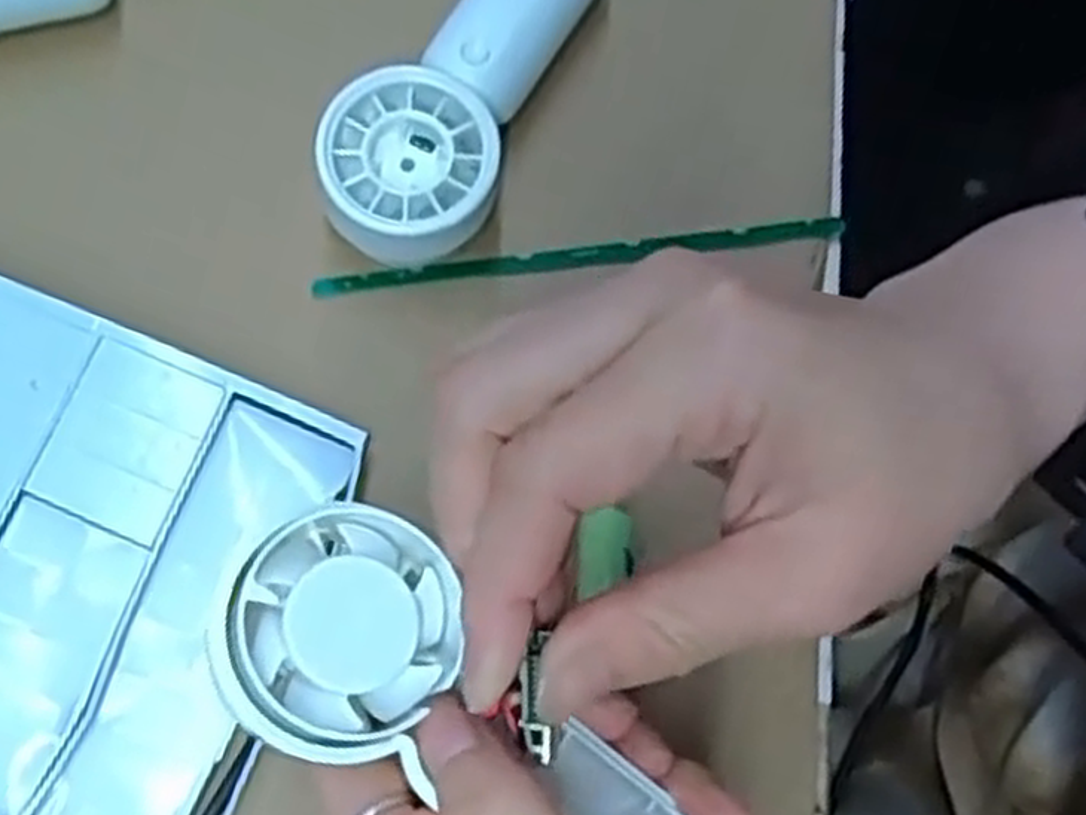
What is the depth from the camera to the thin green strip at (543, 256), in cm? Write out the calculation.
Edges: (310, 290), (843, 226)
Physical size parallel to the image plane ~ 14.9 cm
Size in pixels = sqrt((843 - 310)**2 + (290 - 226)**2) = 537 px
Focal length ~ 1180 px
Distance from the camera = focal length * physical size / size in pixels = 1180 * 14.9 / 537 = 32.7 cm
